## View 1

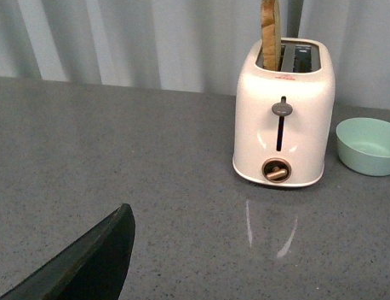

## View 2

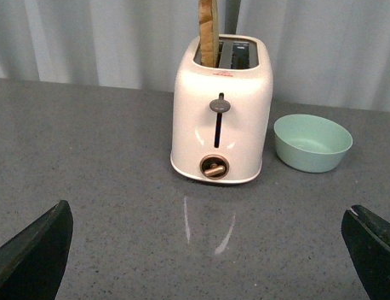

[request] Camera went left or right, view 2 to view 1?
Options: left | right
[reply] left
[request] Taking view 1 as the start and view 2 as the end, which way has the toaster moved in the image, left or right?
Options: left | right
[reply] left
